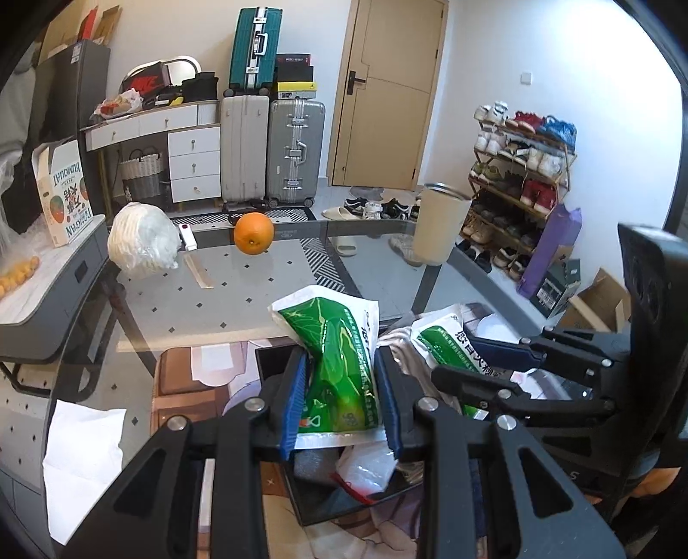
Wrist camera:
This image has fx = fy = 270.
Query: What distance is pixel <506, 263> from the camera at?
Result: 140.6 cm
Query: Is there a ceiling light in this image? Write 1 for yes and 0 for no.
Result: 0
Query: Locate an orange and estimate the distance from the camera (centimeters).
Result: <254, 233>, 36.6 cm
